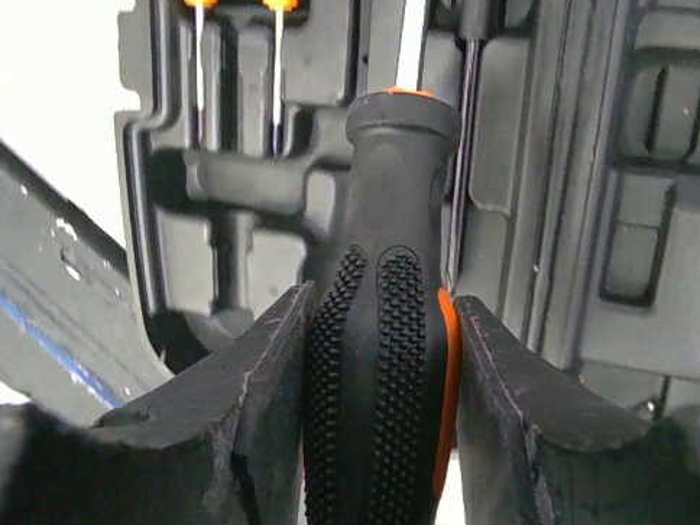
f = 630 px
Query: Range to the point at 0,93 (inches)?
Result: Looks like 11.1 in.
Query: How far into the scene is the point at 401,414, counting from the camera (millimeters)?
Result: That's 116 mm.
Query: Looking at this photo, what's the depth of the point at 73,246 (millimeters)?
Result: 292 mm from the camera.
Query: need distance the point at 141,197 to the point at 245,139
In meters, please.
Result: Approximately 0.048 m.
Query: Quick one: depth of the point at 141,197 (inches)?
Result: I'd say 9.2 in.
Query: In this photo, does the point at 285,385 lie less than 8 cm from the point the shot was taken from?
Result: No
